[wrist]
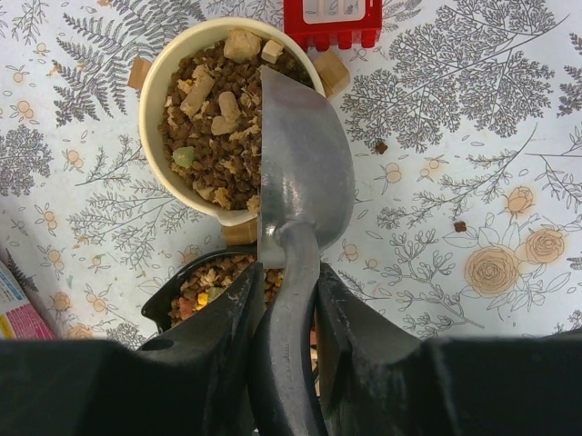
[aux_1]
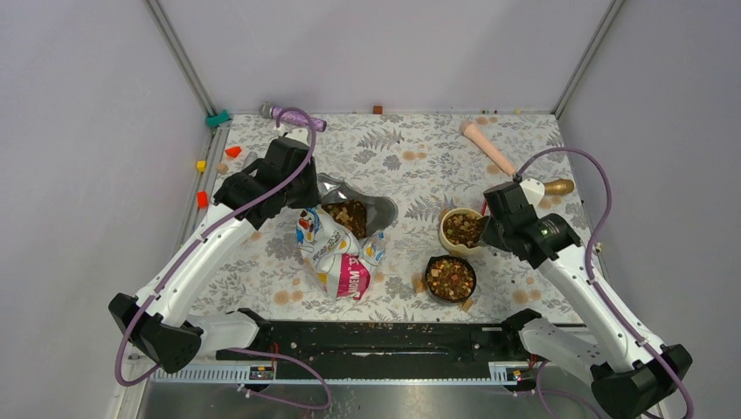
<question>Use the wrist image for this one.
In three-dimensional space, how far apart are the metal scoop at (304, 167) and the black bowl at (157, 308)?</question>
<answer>Close to 7.2 inches.</answer>
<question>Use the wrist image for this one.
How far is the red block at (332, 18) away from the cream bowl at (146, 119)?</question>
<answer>Best guess: 5.9 inches.</answer>
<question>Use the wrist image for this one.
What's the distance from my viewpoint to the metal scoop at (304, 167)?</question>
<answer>Close to 5.7 inches.</answer>
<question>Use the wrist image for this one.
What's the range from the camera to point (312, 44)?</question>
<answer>Estimated at 11.2 inches.</answer>
